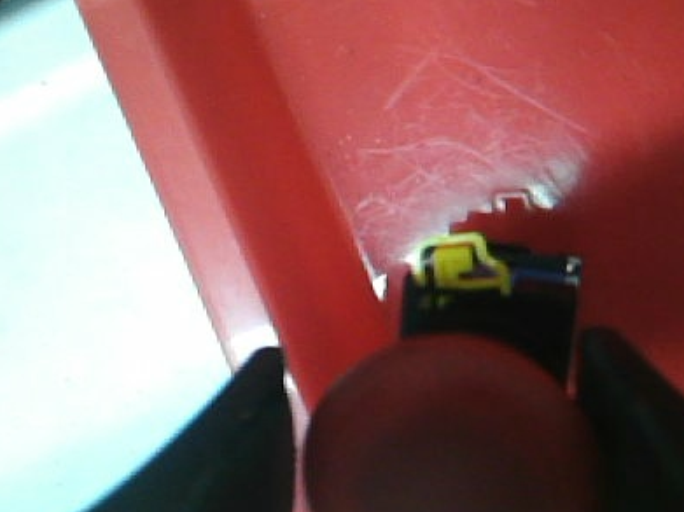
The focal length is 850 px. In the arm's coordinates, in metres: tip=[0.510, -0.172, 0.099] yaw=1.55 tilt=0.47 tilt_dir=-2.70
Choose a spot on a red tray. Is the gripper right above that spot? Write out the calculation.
Red tray: pixel (669, 13)
Going straight down, the gripper lands at: (441, 405)
Offset right in the picture: about 0.036 m
Offset up in the picture: about 0.066 m
Picture right, in the arm's axes = (cos(yaw), sin(yaw)) = (cos(1.55), sin(1.55)) = (0.021, 1.000)
Picture up, in the arm's axes = (-sin(yaw), cos(yaw)) = (-1.000, 0.021)
Move = offset right * picture right + offset up * picture up = 0.036 * (0.021, 1.000) + 0.066 * (-1.000, 0.021) = (-0.065, 0.037) m
Target = tip + move = (0.510, -0.172) + (-0.065, 0.037) = (0.445, -0.135) m
Distance to move = sqrt((-0.065)^2 + 0.037^2) = 0.075 m
Lined up (within 0.02 m)? 0.075 >= 0.02, so no
